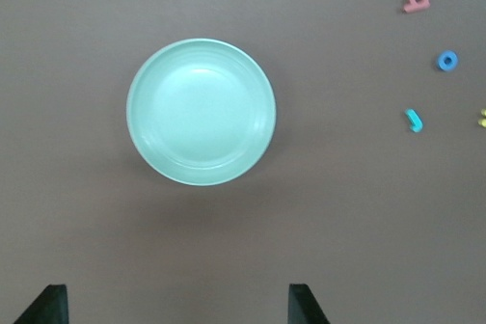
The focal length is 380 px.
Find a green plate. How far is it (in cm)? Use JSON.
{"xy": [202, 112], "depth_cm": 51.8}
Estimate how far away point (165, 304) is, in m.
0.591
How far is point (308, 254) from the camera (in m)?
0.573
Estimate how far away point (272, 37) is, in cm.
50.1
